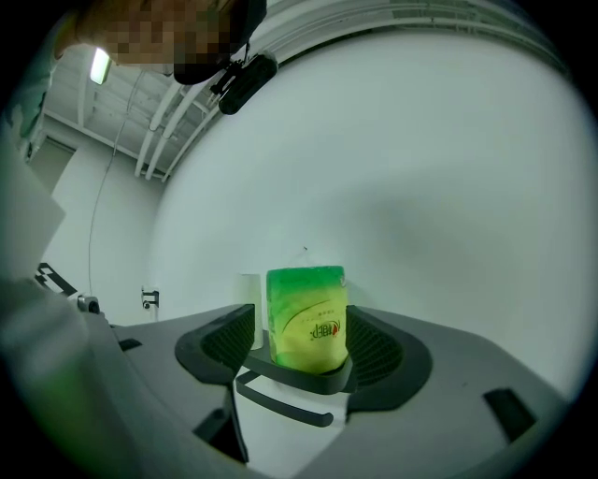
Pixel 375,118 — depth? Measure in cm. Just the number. 20.9
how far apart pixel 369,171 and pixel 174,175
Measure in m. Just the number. 2.106
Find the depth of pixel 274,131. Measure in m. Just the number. 0.368
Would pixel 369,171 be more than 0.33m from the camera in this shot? No.
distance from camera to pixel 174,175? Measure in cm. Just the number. 133.3
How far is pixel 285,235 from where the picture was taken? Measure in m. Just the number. 0.257
